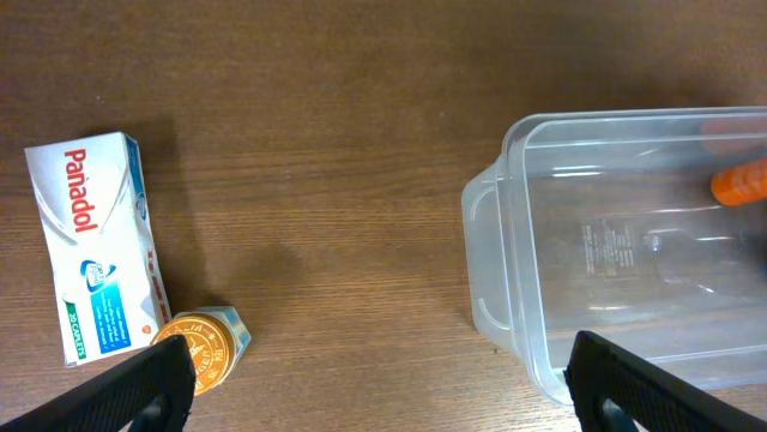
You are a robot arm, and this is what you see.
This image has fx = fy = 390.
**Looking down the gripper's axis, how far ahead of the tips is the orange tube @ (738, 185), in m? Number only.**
0.188

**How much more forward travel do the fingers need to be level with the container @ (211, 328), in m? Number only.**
0.075

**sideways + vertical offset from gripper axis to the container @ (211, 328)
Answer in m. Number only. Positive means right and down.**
-0.084, 0.059

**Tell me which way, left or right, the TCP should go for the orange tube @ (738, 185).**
right

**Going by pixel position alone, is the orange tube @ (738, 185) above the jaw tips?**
yes

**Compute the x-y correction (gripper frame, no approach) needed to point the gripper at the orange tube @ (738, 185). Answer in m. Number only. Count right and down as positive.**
0.254, 0.029

